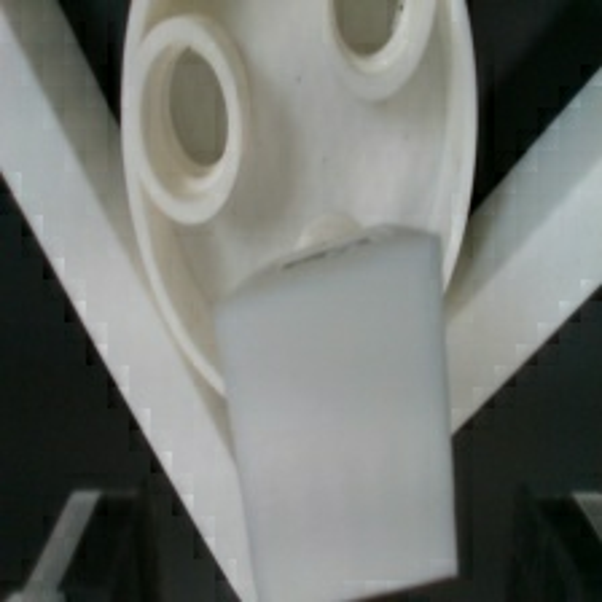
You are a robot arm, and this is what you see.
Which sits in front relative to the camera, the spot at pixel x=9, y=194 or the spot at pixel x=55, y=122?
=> The spot at pixel x=55, y=122
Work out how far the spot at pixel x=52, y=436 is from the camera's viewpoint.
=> 180 mm
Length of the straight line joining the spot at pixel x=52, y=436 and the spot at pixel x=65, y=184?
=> 81 mm
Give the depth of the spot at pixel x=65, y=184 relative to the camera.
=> 129 mm
